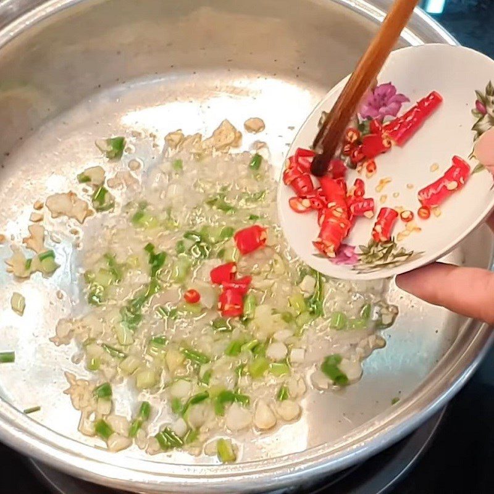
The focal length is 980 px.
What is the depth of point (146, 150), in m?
0.461
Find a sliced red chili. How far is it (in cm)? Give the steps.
Pixel: (412, 118)
Edges: (390, 138), (440, 95)
Apparent span = √((440 - 390)² + (138 - 95)²) = 66 px
Actual span ≈ 2.5 cm
Depth = focal length × actual span / apparent span = 980 × 2.5 / 66 = 37.1 cm
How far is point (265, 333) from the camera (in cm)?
39.6
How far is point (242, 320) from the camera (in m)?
0.400
